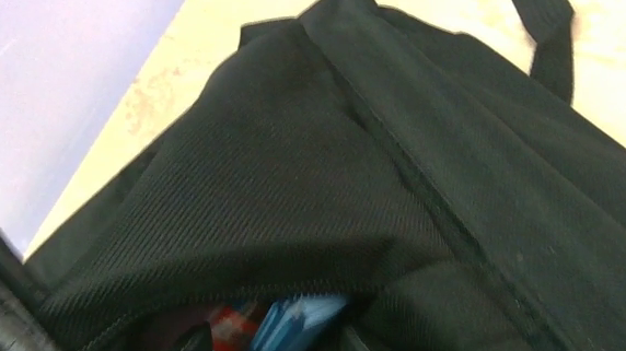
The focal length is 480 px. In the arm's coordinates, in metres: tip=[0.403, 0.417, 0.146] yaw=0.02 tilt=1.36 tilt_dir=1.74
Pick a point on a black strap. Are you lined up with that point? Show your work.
Black strap: at (538, 13)
Where the gripper would land, going straight down: (276, 332)
Error right in the picture ≈ 0.115 m
Error up in the picture ≈ 0.207 m
Picture right, in the arm's axes = (cos(yaw), sin(yaw)) = (cos(0.02), sin(0.02)) = (1.000, 0.020)
Picture up, in the arm's axes = (-sin(yaw), cos(yaw)) = (-0.020, 1.000)
Move = error right × picture right + error up × picture up = 0.115 × (1.000, 0.020) + 0.207 × (-0.020, 1.000) = (0.111, 0.209) m
Goal = tip + move = (0.403, 0.417) + (0.111, 0.209) = (0.514, 0.626) m
Length of the move = √(0.111² + 0.209²) = 0.237 m
Lined up (within 0.02 m)? 0.237 ≥ 0.02, so no
